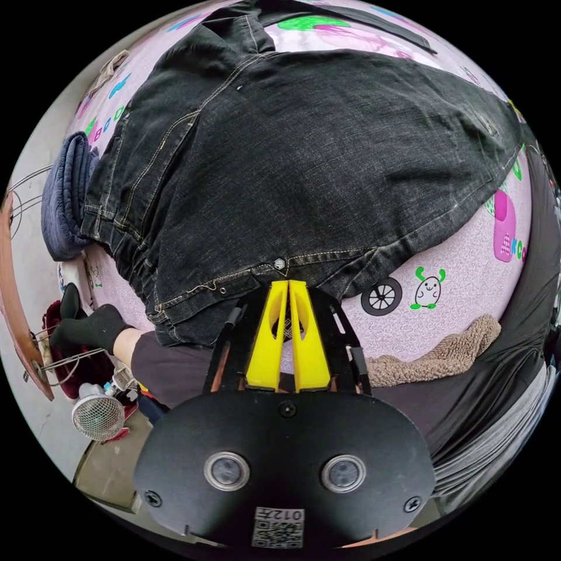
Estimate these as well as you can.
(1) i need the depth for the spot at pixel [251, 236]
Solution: 14.1 centimetres
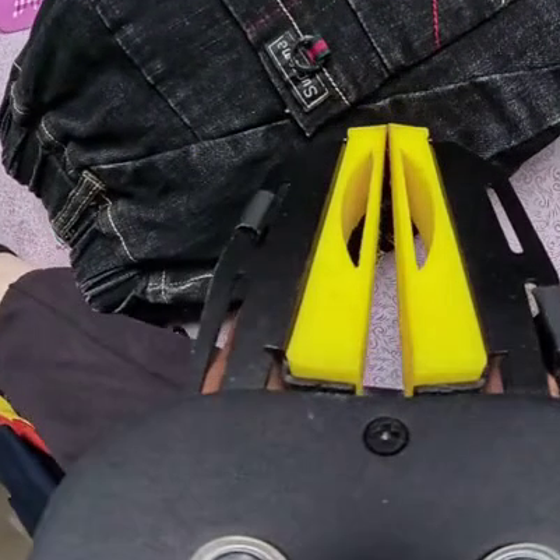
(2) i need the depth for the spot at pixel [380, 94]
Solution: 12.6 centimetres
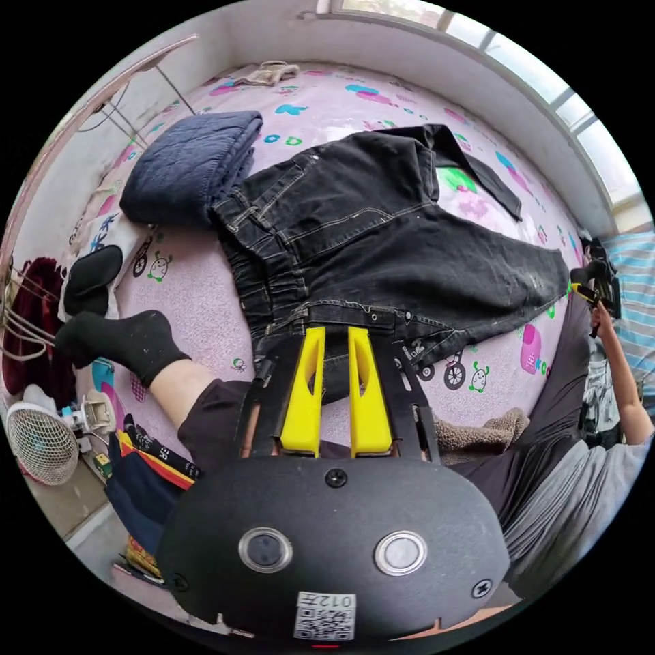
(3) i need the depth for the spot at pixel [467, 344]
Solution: 27.3 centimetres
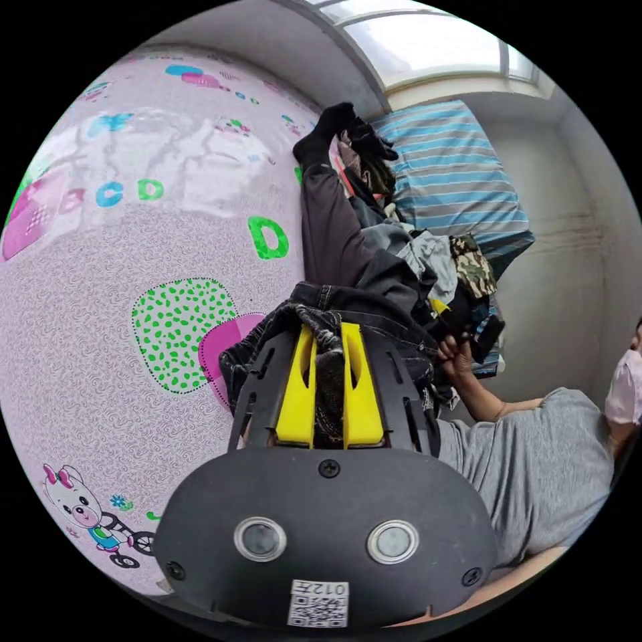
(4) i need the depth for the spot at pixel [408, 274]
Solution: 30.5 centimetres
